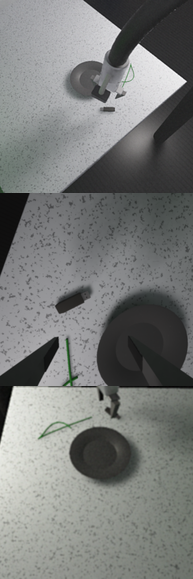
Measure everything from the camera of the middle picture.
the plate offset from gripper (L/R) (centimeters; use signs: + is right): 9.4
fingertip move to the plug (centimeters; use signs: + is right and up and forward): -3.1, 3.1, 4.5
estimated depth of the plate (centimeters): 16.9
